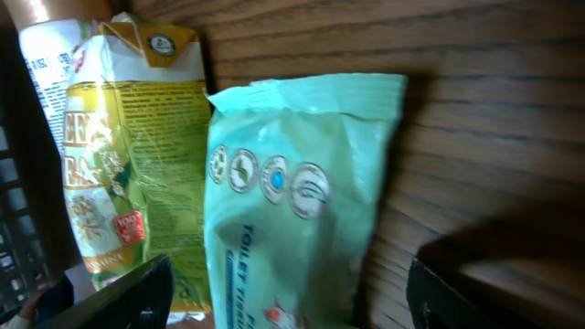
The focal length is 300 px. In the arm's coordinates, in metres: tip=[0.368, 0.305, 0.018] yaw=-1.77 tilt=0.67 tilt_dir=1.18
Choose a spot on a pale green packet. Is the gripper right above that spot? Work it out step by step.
Pale green packet: at (302, 131)
Where the gripper would land: (289, 271)
Offset right in the image ≈ -0.002 m
Offset up in the image ≈ 0.045 m
Image right, in the arm's axes = (cos(yaw), sin(yaw)) = (cos(-1.77), sin(-1.77)) = (-0.198, -0.980)
Image up, in the arm's axes = (-sin(yaw), cos(yaw)) = (0.980, -0.198)
Move = offset right × image right + offset up × image up = -0.002 × (-0.198, -0.980) + 0.045 × (0.980, -0.198) = (0.044, -0.007) m
Goal = tip + move = (0.368, 0.305) + (0.044, -0.007) = (0.412, 0.298) m
Distance to move = √(0.044² + (-0.007)²) = 0.045 m
Lined up (within 0.02 m)? 0.045 ≥ 0.02, so no
